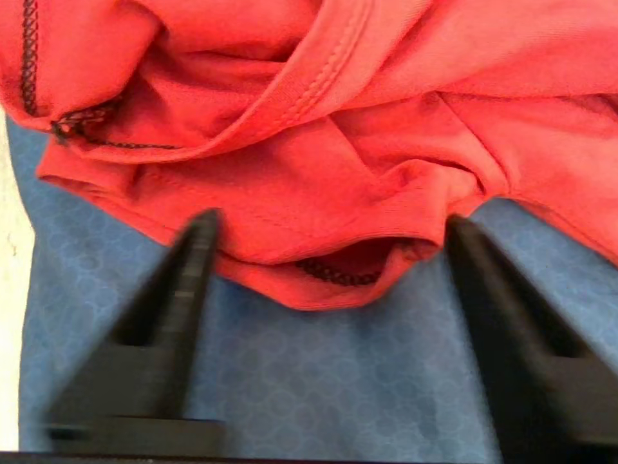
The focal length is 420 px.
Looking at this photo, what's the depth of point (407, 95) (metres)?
approx. 0.140 m

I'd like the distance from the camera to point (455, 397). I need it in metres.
approx. 0.138 m

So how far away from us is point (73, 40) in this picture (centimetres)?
approx. 11.6 cm

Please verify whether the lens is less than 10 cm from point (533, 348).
yes

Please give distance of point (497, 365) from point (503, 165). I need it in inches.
approx. 3.1 in

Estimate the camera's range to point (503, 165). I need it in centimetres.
approx. 14.4 cm

